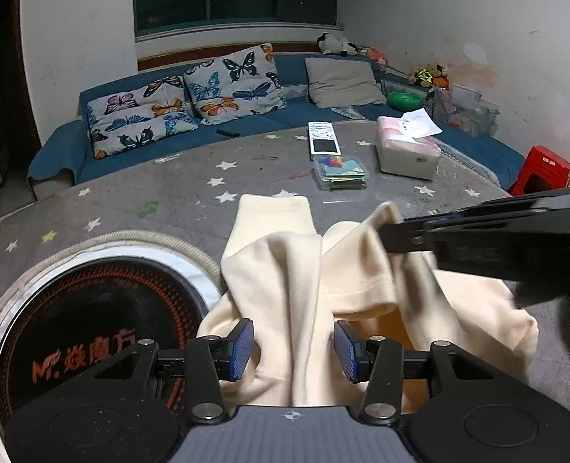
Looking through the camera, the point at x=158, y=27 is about 196.1 cm away.
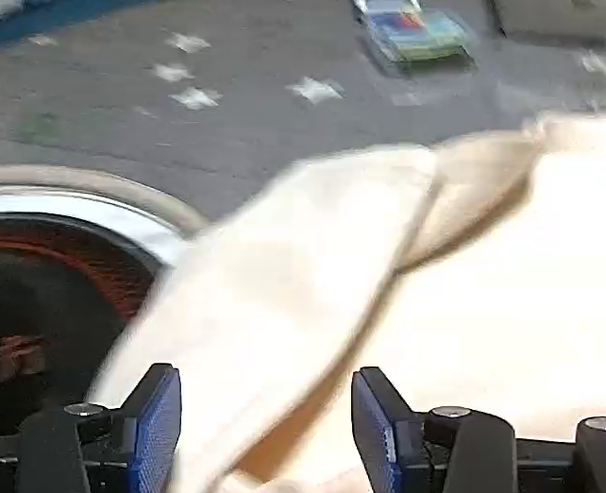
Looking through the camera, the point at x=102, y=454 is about 9.8 cm away.
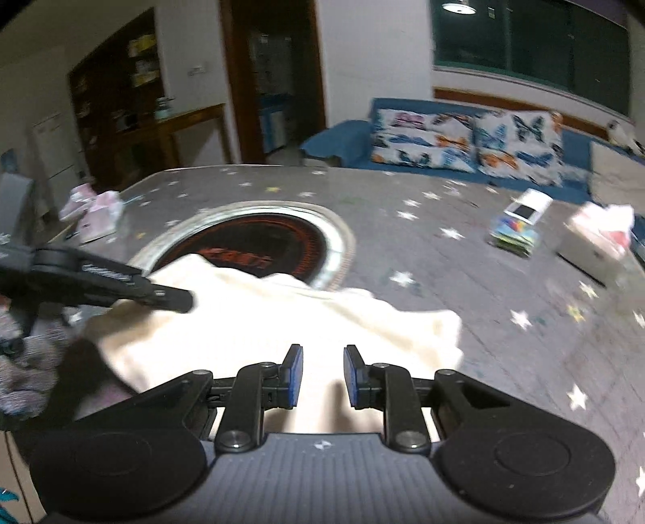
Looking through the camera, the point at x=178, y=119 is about 186.2 cm away.
